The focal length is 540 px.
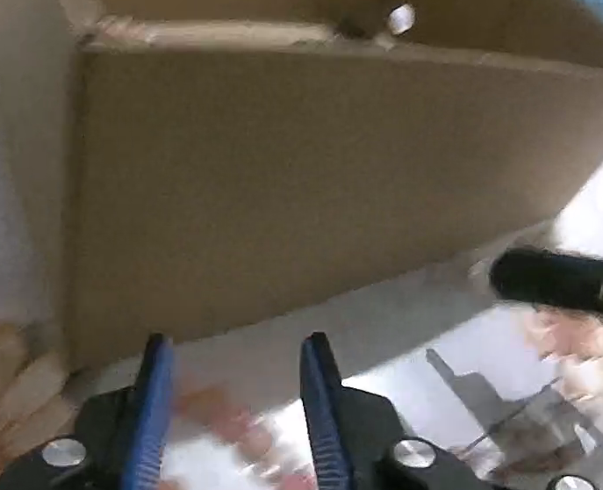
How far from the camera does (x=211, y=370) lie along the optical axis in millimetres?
177

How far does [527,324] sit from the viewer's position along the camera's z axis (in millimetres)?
248

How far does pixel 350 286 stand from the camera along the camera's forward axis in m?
0.218

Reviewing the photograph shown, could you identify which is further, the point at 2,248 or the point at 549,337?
the point at 549,337

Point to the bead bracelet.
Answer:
(229,474)

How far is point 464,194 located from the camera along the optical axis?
21.0cm

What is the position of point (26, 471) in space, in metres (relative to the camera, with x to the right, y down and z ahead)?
(-0.040, 0.035, 0.068)

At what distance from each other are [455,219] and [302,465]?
0.120 metres

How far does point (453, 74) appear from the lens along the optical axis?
147mm

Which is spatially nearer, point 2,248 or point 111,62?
point 111,62

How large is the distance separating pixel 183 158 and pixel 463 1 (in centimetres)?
31.2

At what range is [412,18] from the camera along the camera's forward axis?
0.390m

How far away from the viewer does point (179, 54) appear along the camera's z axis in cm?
9.8

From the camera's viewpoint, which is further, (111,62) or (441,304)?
(441,304)

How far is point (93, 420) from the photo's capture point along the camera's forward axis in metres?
0.084

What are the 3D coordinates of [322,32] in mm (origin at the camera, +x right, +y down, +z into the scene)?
(19, -158, 384)

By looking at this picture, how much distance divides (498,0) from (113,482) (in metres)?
0.366

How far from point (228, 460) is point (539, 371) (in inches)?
6.01

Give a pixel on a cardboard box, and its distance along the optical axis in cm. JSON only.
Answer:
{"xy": [317, 193], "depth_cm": 16.1}
